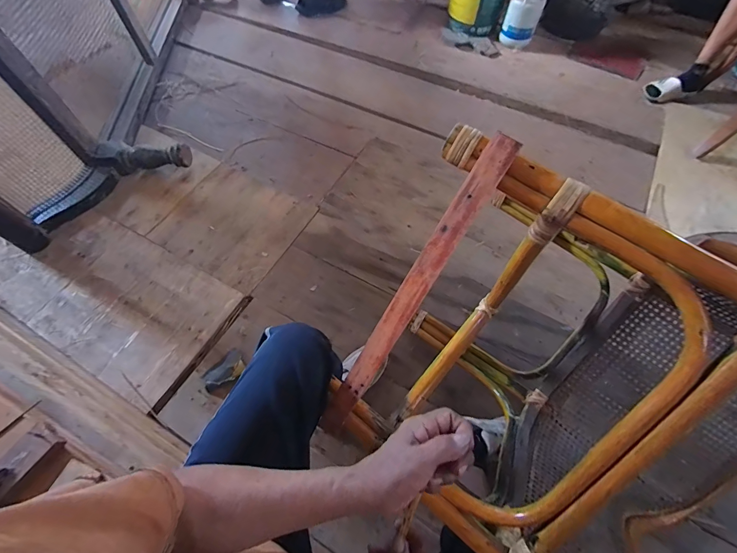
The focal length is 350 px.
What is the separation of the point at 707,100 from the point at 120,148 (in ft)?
7.727

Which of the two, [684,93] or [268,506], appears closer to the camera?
[268,506]

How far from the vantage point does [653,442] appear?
1.218ft

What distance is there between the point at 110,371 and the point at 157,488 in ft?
2.760

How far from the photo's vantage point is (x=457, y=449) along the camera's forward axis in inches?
13.25

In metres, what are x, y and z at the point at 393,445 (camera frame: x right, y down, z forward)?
(0.025, 0.167, 0.345)

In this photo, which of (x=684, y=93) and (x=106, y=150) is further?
(x=684, y=93)

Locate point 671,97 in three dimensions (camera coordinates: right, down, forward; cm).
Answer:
(130.2, -76.9, 150.1)

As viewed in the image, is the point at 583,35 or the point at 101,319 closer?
the point at 101,319

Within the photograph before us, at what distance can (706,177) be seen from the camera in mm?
1279

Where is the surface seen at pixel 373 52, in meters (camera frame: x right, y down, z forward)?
(0.022, -1.064, 1.665)

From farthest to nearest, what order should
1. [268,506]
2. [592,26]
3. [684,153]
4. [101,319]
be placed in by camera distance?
[592,26] → [684,153] → [101,319] → [268,506]

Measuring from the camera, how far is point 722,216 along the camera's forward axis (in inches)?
45.65

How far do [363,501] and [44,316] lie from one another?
1182mm

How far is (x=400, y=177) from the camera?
1.268 meters

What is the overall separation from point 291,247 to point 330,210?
0.202 m

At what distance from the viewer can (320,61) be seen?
5.296 ft

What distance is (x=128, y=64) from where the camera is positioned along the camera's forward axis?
4.924 ft

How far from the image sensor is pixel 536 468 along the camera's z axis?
70.9 cm

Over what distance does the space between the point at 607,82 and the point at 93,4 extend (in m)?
2.263

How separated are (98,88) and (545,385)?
1.864 metres

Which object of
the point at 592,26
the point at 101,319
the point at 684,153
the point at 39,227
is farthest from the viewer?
the point at 592,26

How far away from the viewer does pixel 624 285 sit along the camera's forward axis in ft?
2.376
